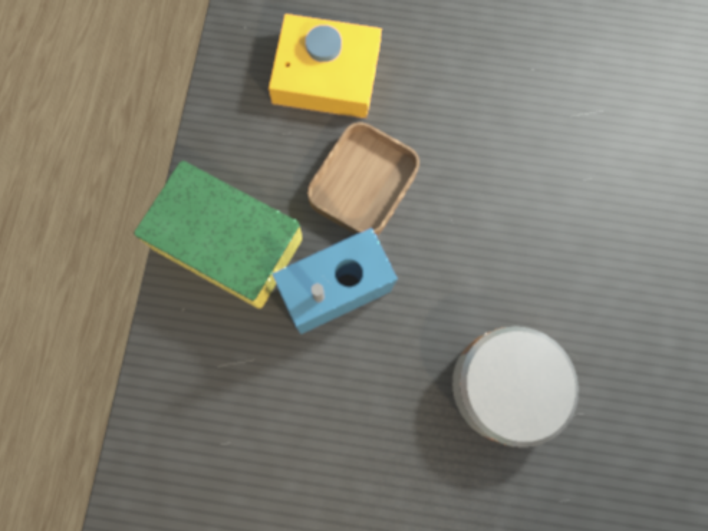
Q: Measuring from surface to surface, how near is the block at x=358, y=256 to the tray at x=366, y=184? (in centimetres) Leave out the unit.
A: 0.7
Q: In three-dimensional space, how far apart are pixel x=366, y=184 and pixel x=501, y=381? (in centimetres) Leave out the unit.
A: 18.9
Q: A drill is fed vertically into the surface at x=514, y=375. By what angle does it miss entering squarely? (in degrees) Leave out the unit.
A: 0
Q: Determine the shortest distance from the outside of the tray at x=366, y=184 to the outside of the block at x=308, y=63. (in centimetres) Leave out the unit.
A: 1.3
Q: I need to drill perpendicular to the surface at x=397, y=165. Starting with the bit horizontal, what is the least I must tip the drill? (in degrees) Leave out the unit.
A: 90
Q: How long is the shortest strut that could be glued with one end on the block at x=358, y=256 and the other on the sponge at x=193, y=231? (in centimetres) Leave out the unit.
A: 0.4
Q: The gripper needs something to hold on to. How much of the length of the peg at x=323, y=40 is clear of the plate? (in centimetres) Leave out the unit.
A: 0.8
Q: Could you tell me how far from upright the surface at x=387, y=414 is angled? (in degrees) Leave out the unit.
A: 90
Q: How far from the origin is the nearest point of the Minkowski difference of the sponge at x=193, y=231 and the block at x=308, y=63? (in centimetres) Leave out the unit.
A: 9.1
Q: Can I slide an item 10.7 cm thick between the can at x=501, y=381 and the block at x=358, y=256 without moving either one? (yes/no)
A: no
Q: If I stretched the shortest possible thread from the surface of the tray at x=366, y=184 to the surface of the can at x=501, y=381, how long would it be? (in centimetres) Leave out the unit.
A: 11.3
